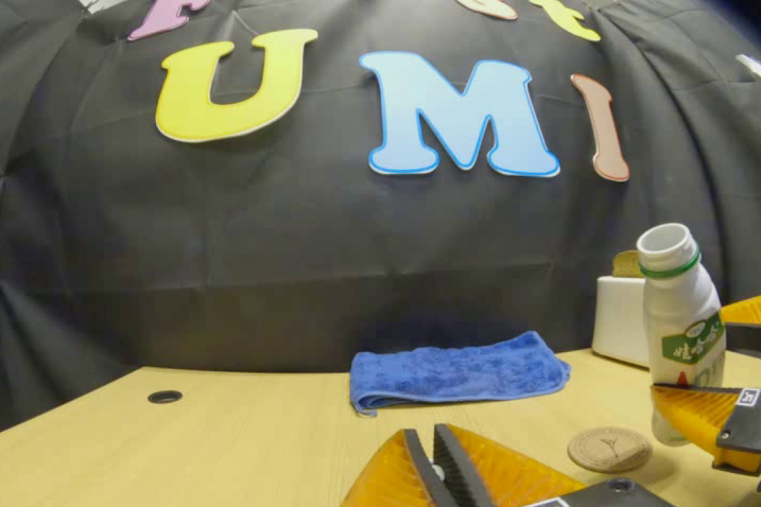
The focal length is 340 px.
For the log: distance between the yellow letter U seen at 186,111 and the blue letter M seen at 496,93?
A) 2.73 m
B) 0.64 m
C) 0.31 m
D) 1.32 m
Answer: B
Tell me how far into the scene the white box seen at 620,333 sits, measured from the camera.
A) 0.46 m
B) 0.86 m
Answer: A
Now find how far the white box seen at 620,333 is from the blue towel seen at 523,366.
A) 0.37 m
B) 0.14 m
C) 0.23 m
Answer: C
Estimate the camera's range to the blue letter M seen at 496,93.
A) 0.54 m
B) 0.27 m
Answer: A
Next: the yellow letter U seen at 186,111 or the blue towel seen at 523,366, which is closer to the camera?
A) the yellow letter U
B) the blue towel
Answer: B
